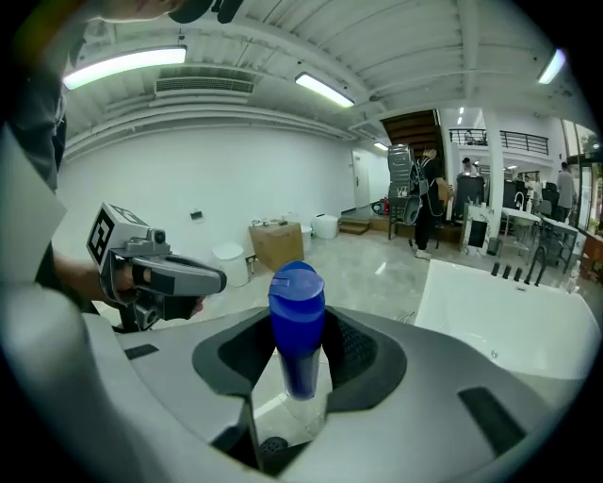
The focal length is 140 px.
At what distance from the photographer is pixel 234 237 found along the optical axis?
2361 millimetres

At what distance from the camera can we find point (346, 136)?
3.207 m

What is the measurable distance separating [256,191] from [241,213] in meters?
0.482

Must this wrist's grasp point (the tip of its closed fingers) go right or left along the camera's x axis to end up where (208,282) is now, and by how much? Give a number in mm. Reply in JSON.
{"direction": "left", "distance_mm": 88}

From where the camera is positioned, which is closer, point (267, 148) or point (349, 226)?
point (267, 148)

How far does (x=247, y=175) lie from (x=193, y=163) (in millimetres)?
907

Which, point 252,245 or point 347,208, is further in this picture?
point 347,208

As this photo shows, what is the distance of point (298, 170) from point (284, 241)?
1756mm

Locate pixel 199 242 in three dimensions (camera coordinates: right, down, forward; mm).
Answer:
(-1638, 73, 2010)

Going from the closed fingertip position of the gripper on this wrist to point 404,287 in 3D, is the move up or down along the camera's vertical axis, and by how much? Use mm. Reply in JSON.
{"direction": "down", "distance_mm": 501}

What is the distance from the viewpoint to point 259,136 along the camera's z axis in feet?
7.475

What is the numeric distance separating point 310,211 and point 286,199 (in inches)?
27.65

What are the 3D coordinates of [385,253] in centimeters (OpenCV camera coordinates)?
(140.9, 24.9, 217.9)

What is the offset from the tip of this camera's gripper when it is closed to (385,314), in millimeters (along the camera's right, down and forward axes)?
(778, 644, 999)

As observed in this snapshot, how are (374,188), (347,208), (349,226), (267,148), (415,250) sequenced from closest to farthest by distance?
(415,250) < (267,148) < (349,226) < (347,208) < (374,188)

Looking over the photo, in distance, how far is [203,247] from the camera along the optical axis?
205.8 centimetres

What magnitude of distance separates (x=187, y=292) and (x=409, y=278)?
2033mm

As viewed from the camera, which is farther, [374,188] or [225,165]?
[374,188]

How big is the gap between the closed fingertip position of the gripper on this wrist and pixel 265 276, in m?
2.073

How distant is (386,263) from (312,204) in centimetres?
210.0

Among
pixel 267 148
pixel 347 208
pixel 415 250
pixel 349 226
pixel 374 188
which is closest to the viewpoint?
pixel 415 250

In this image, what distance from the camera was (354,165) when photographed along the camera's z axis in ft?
13.599

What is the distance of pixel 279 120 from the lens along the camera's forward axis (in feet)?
6.896

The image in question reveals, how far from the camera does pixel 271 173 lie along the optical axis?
2.579 m

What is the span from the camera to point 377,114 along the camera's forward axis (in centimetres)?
228.1

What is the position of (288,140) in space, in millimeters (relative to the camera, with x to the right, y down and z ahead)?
(-265, -2065, 2655)

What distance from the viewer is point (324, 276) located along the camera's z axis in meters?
1.847
